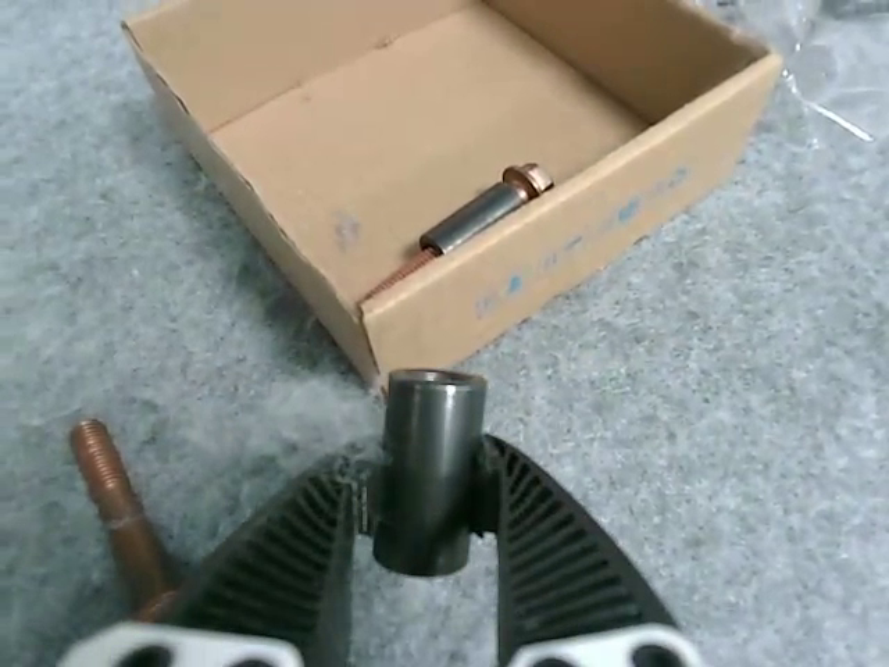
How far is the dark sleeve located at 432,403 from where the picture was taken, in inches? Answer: That's 4.7 in.
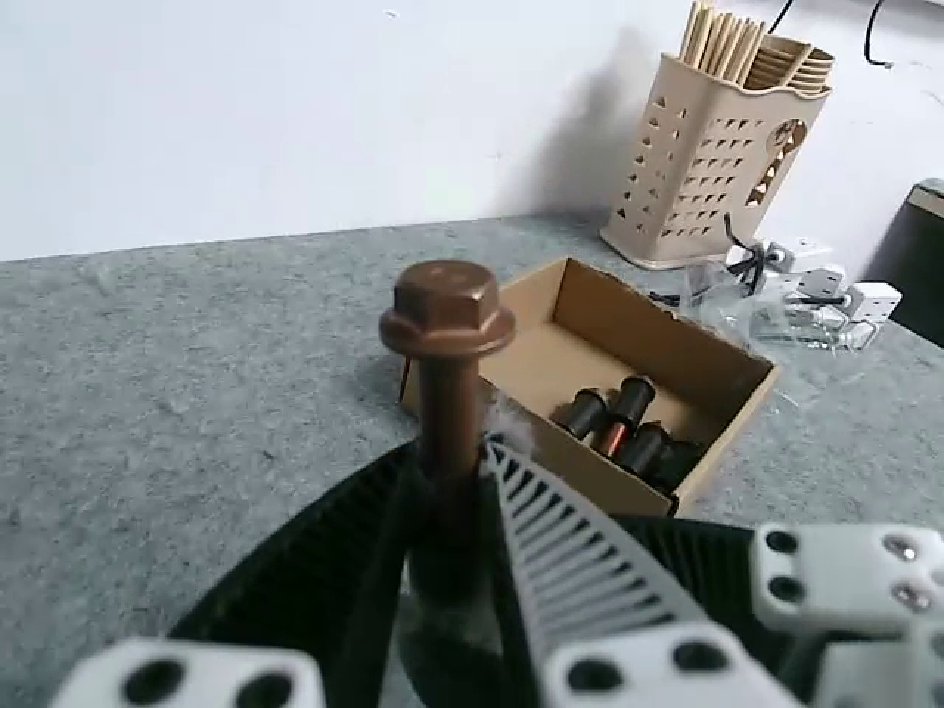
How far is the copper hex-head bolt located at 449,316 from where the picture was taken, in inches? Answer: That's 4.0 in.
